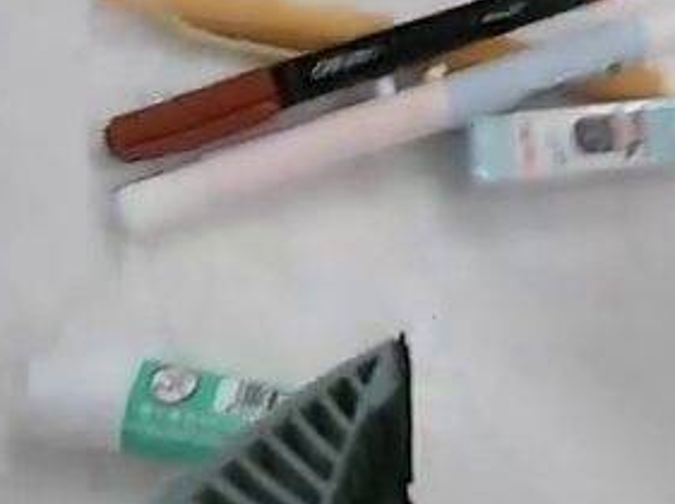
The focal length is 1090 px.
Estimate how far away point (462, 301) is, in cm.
24.1
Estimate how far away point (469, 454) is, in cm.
23.5
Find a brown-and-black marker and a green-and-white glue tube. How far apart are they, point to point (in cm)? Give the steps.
Brown-and-black marker: pixel (217, 111), depth ≈ 23.3 cm
Green-and-white glue tube: pixel (159, 406), depth ≈ 21.2 cm
Difference in the image plane ≈ 5.8 cm
Depth difference = 23.3 − 21.2 = 2.1 cm
Total distance = √(difference in the image plane² + depth difference²) = √(5.8² + 2.1²) = 6.2 cm
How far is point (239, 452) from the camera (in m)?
0.112
